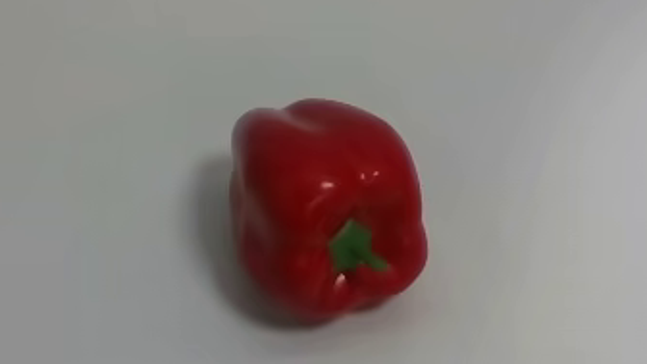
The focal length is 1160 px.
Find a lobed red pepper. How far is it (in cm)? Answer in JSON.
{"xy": [324, 193], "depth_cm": 41.4}
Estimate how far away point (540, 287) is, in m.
0.470
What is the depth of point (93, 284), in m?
0.462
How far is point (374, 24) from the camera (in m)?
0.567
